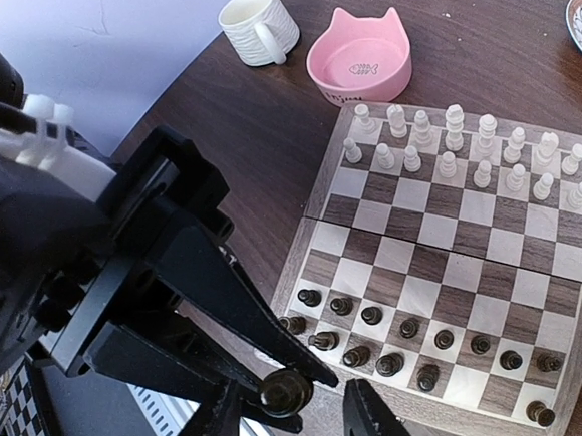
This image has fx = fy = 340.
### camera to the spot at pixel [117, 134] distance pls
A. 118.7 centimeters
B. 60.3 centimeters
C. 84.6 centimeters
B.

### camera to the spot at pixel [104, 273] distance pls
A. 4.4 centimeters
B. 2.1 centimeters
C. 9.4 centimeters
C.

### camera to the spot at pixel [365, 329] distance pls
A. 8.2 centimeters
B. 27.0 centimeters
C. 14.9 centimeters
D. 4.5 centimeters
B.

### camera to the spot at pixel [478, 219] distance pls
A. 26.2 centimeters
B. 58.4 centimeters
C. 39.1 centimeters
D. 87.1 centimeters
A.

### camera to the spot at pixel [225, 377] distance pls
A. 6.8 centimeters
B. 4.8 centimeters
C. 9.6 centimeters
C.

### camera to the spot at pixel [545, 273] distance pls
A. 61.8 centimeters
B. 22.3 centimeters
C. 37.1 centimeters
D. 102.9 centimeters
B.

